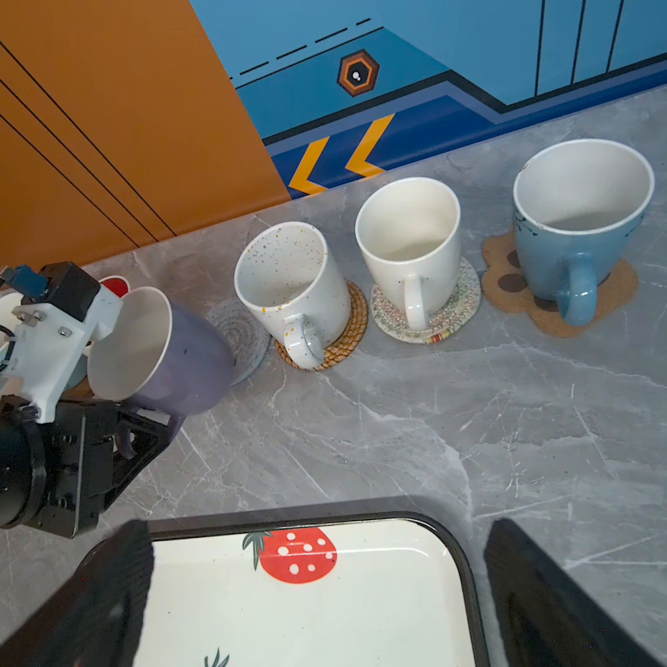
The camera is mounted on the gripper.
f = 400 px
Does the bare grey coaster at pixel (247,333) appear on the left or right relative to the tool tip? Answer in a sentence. To line up with the bare grey coaster at pixel (247,333), the gripper must shift left.
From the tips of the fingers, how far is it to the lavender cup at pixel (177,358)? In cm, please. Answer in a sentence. The lavender cup at pixel (177,358) lies roughly 22.8 cm from the fingertips.
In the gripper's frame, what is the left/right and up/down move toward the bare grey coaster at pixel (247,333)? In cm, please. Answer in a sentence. The sideways and vertical offset from the gripper's axis to the bare grey coaster at pixel (247,333) is 8.2 cm to the left and 13.1 cm down.
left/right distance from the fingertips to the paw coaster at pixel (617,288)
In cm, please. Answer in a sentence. With respect to the gripper tips, the lateral displacement of the paw coaster at pixel (617,288) is 25.0 cm to the right.
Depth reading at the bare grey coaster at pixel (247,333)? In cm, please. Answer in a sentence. Relative to the camera, the bare grey coaster at pixel (247,333) sits at a depth of 44.7 cm.
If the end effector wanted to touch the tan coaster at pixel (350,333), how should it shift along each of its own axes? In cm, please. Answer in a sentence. In the end effector's own frame, reaching the tan coaster at pixel (350,333) takes a move of 3.0 cm to the right, 10.8 cm down and 28.7 cm forward.
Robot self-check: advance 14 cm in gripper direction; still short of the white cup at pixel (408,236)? Yes.
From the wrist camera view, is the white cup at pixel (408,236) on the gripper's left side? No.
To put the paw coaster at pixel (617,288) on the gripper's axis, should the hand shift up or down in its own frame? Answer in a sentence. In the end effector's frame, the vertical direction toward the paw coaster at pixel (617,288) is down.
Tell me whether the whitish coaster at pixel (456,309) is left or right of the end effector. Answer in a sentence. Measured against the claw, the whitish coaster at pixel (456,309) lies right.
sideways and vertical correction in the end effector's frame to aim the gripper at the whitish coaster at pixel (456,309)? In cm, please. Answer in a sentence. To line the gripper up with the whitish coaster at pixel (456,309) in its own frame, it should move 12.8 cm to the right and 7.5 cm down.
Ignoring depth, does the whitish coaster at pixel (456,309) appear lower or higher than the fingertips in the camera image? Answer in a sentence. In the camera image, the whitish coaster at pixel (456,309) appears higher than the fingertips.
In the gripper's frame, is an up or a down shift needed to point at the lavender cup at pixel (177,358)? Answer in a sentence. In the gripper's own frame, the vertical direction toward the lavender cup at pixel (177,358) is down.
